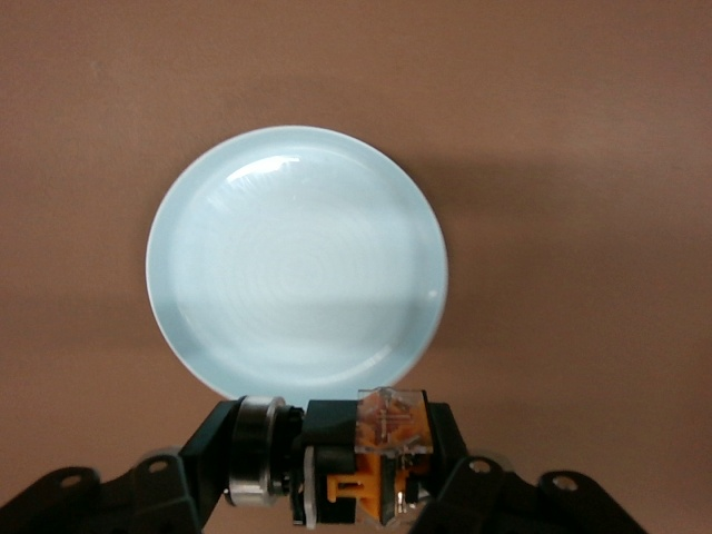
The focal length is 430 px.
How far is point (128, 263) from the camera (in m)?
0.277
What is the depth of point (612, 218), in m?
0.289
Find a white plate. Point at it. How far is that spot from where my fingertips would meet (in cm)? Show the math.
Where the fingertips would meet: at (332, 434), depth ≈ 16.4 cm
White plate: at (297, 260), depth ≈ 27.7 cm
Forward = object depth - fingertip depth = 27.7 - 16.4 = 11.3 cm
Right of the fingertips ≈ -2.9 cm
Down from the fingertips ≈ -6.9 cm
Straight-line distance = √(forward² + right² + down²) = √(11.3² + (-2.9)² + (-6.9)²) = 13.6 cm
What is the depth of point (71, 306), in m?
0.282
